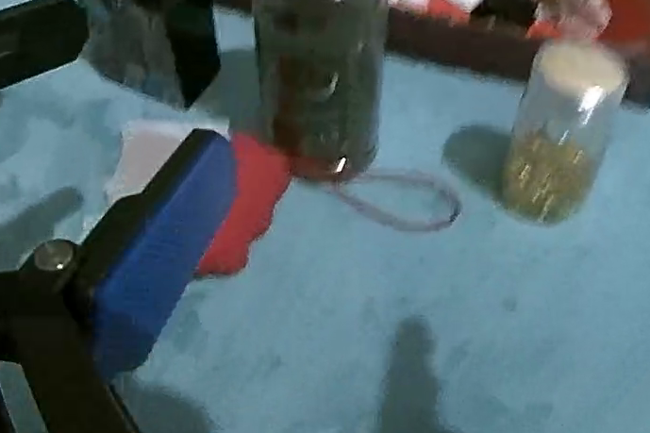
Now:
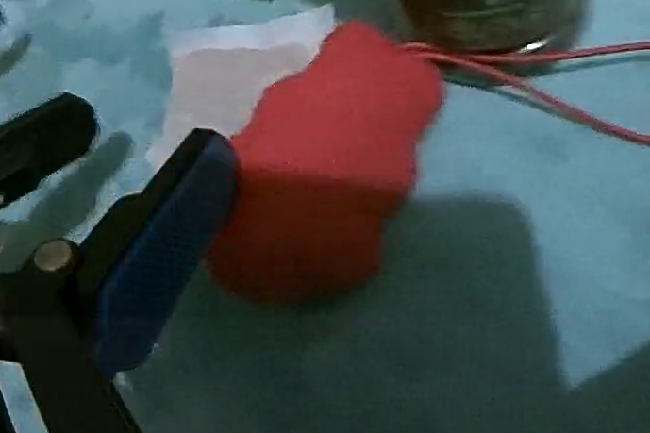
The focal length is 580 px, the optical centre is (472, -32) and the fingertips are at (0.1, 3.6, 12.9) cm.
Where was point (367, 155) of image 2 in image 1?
[244, 208]
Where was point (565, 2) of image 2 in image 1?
[362, 144]
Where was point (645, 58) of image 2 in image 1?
[404, 181]
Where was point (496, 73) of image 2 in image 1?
[320, 176]
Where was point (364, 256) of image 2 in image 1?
[238, 259]
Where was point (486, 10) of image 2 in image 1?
[318, 141]
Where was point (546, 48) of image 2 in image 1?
[348, 167]
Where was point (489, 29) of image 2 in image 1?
[318, 151]
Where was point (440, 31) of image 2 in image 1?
[291, 148]
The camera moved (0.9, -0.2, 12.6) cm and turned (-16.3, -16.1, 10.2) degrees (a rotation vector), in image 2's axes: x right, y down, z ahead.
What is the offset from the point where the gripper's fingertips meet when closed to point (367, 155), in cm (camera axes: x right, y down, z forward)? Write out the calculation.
In image 1: (244, 208)
Lens distortion: too large to triangulate
Depth ≈ 12.3 cm
Right of the camera ≈ -2.3 cm
Down from the camera ≈ 4.2 cm
Offset = (right, down, depth) - fingertips = (-2.3, 4.2, 12.3) - (0.1, 3.6, 12.9) = (-2.4, 0.6, -0.6) cm
Between the fingers? maybe
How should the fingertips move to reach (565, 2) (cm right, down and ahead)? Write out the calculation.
In image 1: (362, 144)
Lens distortion: too large to triangulate
Depth ≈ 14.6 cm
Right of the camera = (x - centre x) × depth / focal length = (565 - 472) × 14.6 / 580 = 2.3 cm
Down from the camera = (y - centre y) × depth / focal length = (2 - (-32)) × 14.6 / 580 = 0.9 cm
Offset = (right, down, depth) - fingertips = (2.3, 0.9, 14.6) - (0.1, 3.6, 12.9) = (2.2, -2.7, 1.7) cm
Between the fingers? no
